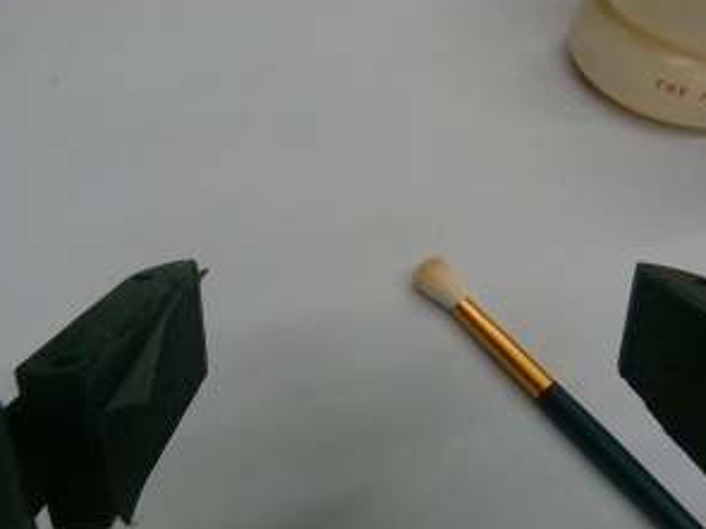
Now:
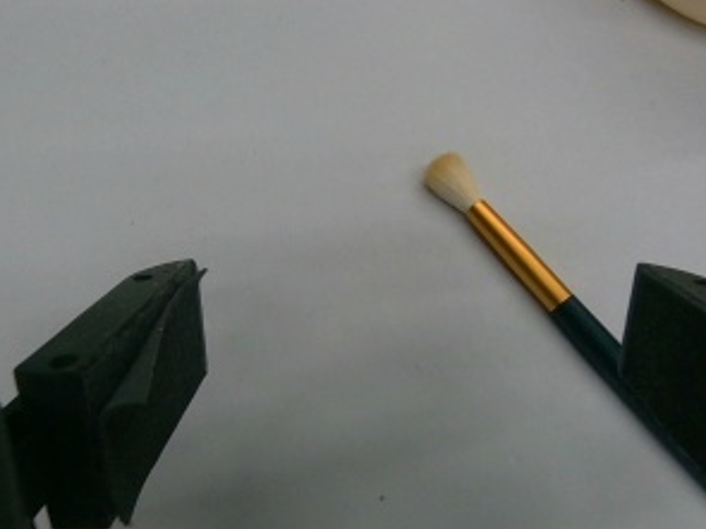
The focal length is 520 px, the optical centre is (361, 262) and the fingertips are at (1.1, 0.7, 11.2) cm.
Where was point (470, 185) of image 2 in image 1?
[454, 285]
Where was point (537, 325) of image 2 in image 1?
[524, 412]
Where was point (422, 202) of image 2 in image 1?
[411, 302]
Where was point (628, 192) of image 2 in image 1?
[602, 279]
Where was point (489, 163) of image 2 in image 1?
[472, 265]
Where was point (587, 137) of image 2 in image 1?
[560, 231]
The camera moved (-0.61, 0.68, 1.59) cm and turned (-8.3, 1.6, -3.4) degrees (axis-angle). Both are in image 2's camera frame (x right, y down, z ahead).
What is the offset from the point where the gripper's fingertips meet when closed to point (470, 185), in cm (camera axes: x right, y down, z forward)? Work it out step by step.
In image 1: (454, 285)
Lens distortion: small
Without the rotation = (454, 285) rotated by (8.3, -1.6, 3.4) degrees = (440, 215)
Disparity in x = 440 - 470 = -30 px
Pixels from centre = 440 - 361 = 79 px
Depth = (focal length * move right - pixels from centre * move ahead) / disparity = (520 * (-0.61) - 79 * 1.59) / (-30) = (-317.2 - 125.61) / (-30) = -442.81 / (-30) = 14.8 cm
Right of the camera = (x - centre x) * depth / focal length = (470 - 361) * 14.8 / 520 = 3.1 cm
Down from the camera = (y - centre y) * depth / focal length = (185 - 262) * 14.8 / 520 = -2.2 cm
Offset = (right, down, depth) - fingertips = (3.1, -2.2, 14.8) - (1.1, 0.7, 11.2) = (2.0, -2.9, 3.6) cm
Would closing now pinch that exact spot? no
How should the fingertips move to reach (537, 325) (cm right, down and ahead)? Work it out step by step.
In image 1: (524, 412)
Lens distortion: small
Without the rotation = (524, 412) rotated by (8.3, -1.6, 3.4) degrees = (497, 341)
Disparity in x = 497 - 537 = -40 px
Pixels from centre = 497 - 361 = 136 px
Depth = (focal length * move right - pixels from centre * move ahead) / disparity = (520 * (-0.61) - 136 * 1.59) / (-40) = (-317.2 - 216.24) / (-40) = -533.44 / (-40) = 13.3 cm
Right of the camera = (x - centre x) * depth / focal length = (537 - 361) * 13.3 / 520 = 4.5 cm
Down from the camera = (y - centre y) * depth / focal length = (325 - 262) * 13.3 / 520 = 1.6 cm
Offset = (right, down, depth) - fingertips = (4.5, 1.6, 13.3) - (1.1, 0.7, 11.2) = (3.4, 0.9, 2.1) cm
Would closing now pinch that exact spot? no
